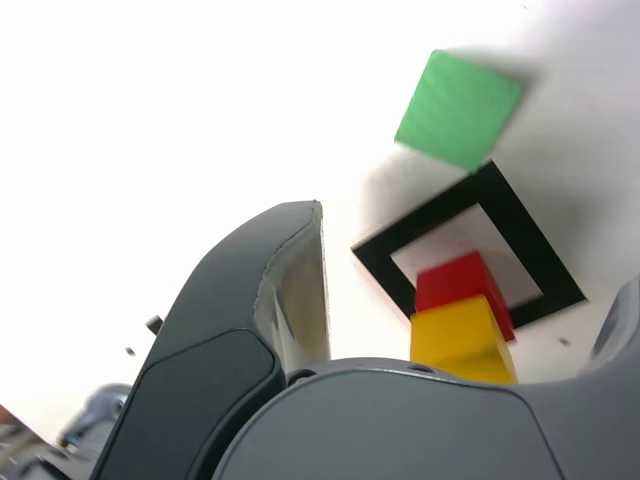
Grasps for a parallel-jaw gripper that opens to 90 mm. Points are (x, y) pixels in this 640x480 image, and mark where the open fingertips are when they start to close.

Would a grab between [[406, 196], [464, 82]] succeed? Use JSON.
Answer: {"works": false, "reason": "finger_hits_object"}

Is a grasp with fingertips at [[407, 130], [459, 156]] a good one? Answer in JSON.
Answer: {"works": false, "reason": "too_narrow"}

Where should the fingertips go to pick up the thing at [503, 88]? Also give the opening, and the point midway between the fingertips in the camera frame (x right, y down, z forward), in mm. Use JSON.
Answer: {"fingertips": [[391, 83], [511, 131]], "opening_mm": 63, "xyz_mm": [66, -66, 191]}

